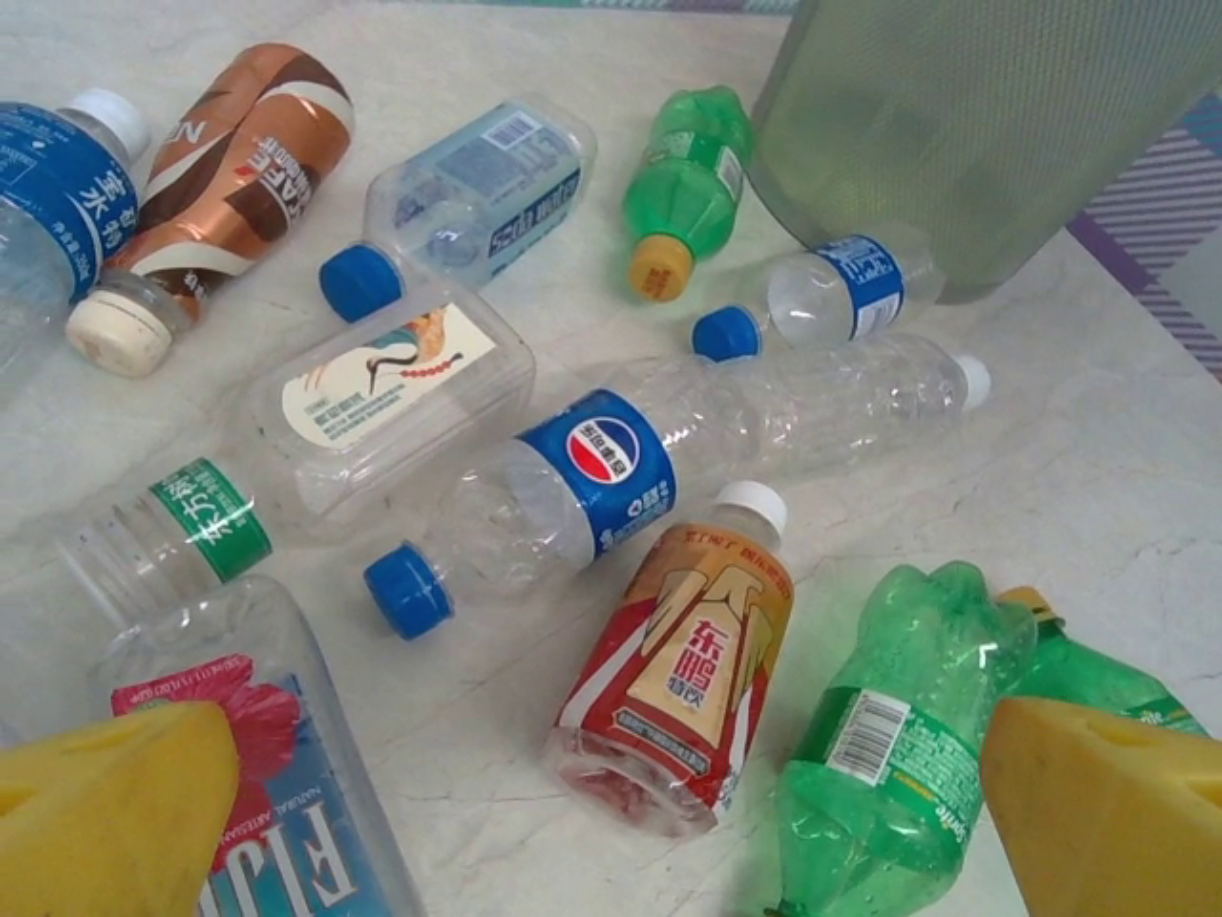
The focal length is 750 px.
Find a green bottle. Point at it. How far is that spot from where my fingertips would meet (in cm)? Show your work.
Where the fingertips would meet: pixel (606, 744), depth: about 9.3 cm
Green bottle: pixel (684, 191), depth: about 37.8 cm
Ahead = object depth - fingertip depth = 37.8 - 9.3 = 28.5 cm
Right of the fingertips: about 4.2 cm
Down from the fingertips: about -17.1 cm
Total distance = sqrt(ahead^2 + right^2 + down^2) = sqrt(28.5^2 + 4.2^2 + (-17.1)^2) = 33.5 cm
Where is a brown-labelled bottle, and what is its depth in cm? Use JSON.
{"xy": [239, 167], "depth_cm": 30.4}
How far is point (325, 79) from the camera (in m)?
0.339
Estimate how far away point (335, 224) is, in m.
0.373
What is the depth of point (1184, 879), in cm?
6.3
